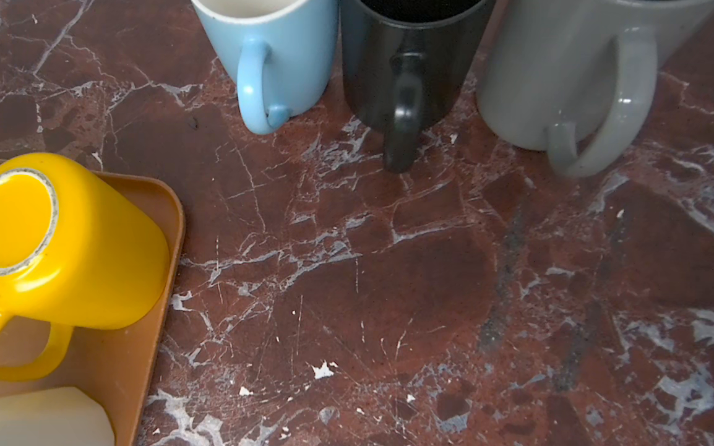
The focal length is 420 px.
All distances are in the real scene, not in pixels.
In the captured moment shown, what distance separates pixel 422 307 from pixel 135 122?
0.813 feet

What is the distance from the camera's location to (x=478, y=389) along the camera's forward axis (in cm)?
25.3

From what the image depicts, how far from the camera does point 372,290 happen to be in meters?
0.27

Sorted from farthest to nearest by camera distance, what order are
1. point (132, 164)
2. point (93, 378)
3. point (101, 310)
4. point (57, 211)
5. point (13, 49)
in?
point (13, 49), point (132, 164), point (93, 378), point (101, 310), point (57, 211)

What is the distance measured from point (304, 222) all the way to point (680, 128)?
0.23 m

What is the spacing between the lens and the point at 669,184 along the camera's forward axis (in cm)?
29.1

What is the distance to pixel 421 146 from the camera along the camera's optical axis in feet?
0.98

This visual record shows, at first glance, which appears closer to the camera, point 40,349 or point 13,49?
point 40,349

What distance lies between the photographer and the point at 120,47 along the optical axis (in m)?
0.33

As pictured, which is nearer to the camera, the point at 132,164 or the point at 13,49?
the point at 132,164

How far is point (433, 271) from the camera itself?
27.3 centimetres

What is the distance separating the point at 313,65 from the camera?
0.832 feet

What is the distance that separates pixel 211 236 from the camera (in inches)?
10.91

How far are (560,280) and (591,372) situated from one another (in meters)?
0.05

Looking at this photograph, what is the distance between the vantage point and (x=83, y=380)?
0.24 metres

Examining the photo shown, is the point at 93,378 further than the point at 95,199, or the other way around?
the point at 93,378

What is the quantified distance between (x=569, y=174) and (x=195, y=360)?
23.3cm

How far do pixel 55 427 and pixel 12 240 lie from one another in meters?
0.10

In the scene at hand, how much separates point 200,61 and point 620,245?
0.31 meters

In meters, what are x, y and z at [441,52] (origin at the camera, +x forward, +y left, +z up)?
(0.229, -0.040, 0.080)

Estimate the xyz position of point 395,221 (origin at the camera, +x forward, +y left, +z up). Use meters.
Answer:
(0.282, -0.022, 0.000)

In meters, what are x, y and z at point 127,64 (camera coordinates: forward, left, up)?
(0.320, 0.191, 0.124)

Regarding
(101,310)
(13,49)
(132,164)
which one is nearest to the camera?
(101,310)
